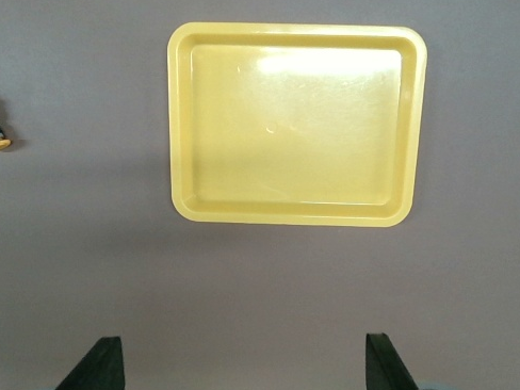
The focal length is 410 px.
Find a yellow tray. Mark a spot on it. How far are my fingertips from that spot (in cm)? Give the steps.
Where the fingertips would meet: pixel (245, 342), depth ≈ 16.4 cm
Yellow tray: pixel (296, 118), depth ≈ 56.8 cm
Ahead = object depth − fingertip depth = 56.8 − 16.4 = 40.4 cm
Right of the fingertips ≈ 4.5 cm
Down from the fingertips ≈ -16.1 cm
Total distance = √(ahead² + right² + down²) = √(40.4² + 4.5² + (-16.1)²) = 43.7 cm
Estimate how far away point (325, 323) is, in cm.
63.4
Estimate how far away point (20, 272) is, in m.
0.635
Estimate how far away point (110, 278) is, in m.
0.631
